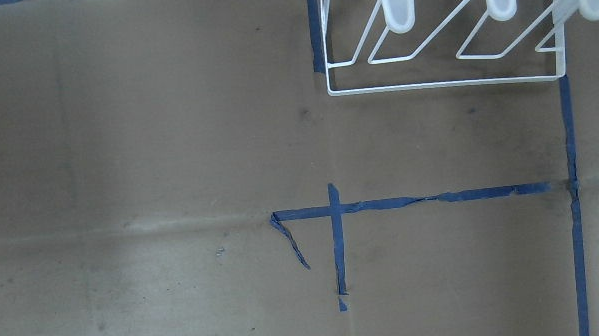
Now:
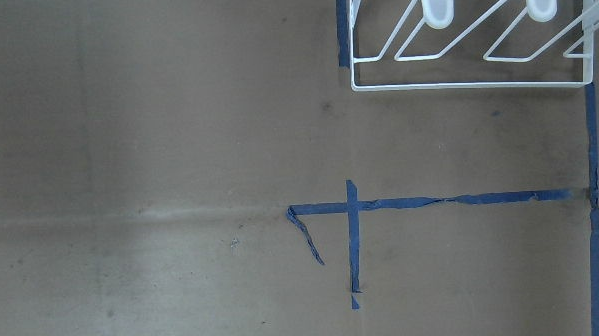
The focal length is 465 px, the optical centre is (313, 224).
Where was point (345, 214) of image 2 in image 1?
[328, 217]
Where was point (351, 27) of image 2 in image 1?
[324, 33]
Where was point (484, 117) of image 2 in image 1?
[460, 115]
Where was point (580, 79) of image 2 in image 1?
[553, 73]
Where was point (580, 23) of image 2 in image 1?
[549, 16]
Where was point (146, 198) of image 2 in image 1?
[131, 212]
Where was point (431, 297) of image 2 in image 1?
[417, 295]
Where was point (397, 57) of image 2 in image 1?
[370, 60]
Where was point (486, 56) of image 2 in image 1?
[458, 55]
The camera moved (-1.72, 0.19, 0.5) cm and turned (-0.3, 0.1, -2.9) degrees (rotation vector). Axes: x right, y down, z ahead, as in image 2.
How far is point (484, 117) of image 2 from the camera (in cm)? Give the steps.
Match in image 1: (460, 115)
Lens distortion: small
Corrected for the turn = (460, 115) rotated by (0.3, -0.1, 2.9) degrees = (465, 120)
Shift in x = 465 - 484 = -19 px
Pixels from centre = 465 - 313 = 152 px
Depth = (focal length · move right - pixels from centre · move ahead) / shift = (465 · (-1.72) - 152 · 0.5) / (-19) = (-799.8 - 76) / (-19) = -875.8 / (-19) = 46.1 cm
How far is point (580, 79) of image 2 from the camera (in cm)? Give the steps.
Match in image 1: (553, 73)
Lens distortion: small
Corrected for the turn = (553, 73) rotated by (0.3, -0.1, 2.9) degrees = (560, 83)
Shift in x = 560 - 580 = -20 px
Pixels from centre = 560 - 313 = 247 px
Depth = (focal length · move right - pixels from centre · move ahead) / shift = (465 · (-1.72) - 247 · 0.5) / (-20) = (-799.8 - 123.5) / (-20) = -923.3 / (-20) = 46.2 cm
